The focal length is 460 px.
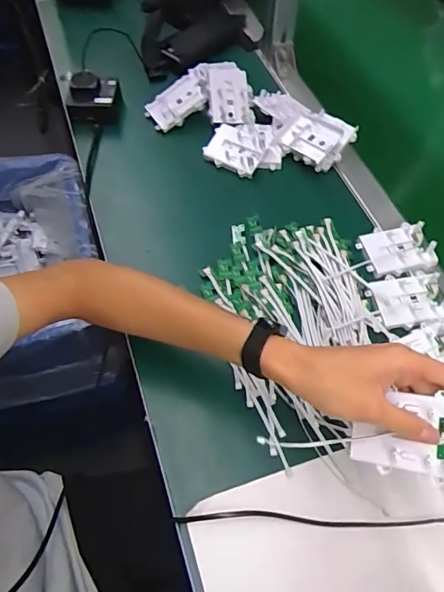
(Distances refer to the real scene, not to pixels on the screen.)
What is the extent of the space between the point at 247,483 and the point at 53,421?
526 mm

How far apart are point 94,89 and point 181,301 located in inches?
16.77

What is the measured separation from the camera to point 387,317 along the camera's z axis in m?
0.519

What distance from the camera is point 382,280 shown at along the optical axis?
0.553m

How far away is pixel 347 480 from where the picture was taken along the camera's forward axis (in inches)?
17.37

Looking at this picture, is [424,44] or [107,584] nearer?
[107,584]

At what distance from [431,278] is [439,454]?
253 mm

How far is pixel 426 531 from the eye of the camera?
421mm

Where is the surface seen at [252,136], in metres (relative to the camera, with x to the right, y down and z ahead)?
(0.043, -0.224, 0.653)

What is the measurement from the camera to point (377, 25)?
101.2 cm

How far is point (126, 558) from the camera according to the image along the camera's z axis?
567mm

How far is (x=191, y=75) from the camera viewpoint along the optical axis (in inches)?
28.38

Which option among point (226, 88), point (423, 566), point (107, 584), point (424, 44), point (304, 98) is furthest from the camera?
point (424, 44)

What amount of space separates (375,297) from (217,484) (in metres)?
0.275

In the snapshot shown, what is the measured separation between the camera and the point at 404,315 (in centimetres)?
52.0

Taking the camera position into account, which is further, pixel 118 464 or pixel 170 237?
pixel 118 464

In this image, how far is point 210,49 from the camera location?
2.672 ft

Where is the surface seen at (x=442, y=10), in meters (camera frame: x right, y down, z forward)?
(0.450, -0.583, 0.944)

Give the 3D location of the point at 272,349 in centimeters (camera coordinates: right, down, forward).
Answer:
(4.1, 4.3, 37.1)

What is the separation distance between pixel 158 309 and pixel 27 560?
275 millimetres

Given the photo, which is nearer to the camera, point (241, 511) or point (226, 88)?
point (241, 511)

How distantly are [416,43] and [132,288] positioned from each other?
3.068 feet

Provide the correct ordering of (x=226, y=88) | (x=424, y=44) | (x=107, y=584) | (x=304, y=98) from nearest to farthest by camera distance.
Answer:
(x=107, y=584) < (x=226, y=88) < (x=304, y=98) < (x=424, y=44)
